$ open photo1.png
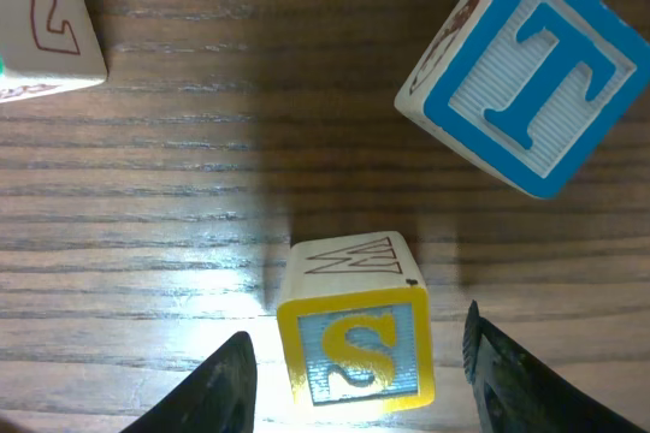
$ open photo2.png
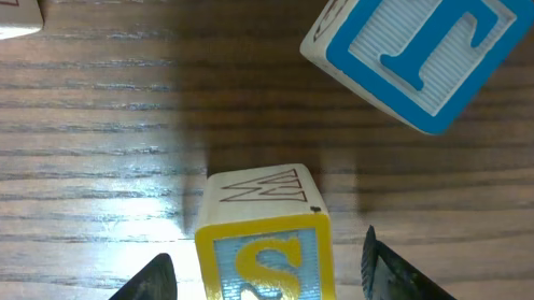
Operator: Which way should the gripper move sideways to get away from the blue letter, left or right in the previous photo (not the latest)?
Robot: Left.
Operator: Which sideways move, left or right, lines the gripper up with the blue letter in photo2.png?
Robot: Right.
